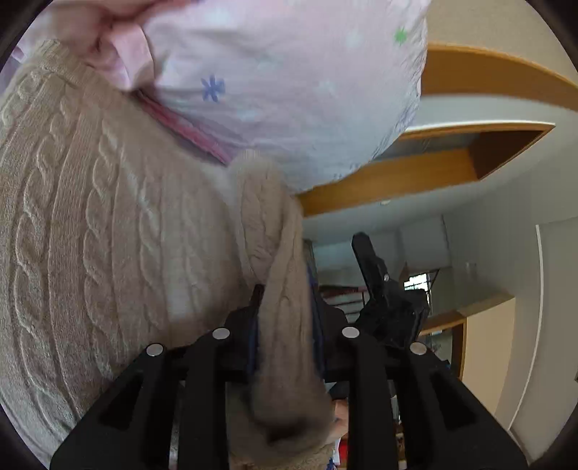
How far apart are point x=172, y=160 and point x=186, y=216 in real space, point to point? Measure in meters. Tell me briefly. I'd say 0.060 m.
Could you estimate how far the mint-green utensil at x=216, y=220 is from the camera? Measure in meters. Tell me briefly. I can't find the mint-green utensil in this picture.
Find a pillow and give the pixel. x=289, y=83
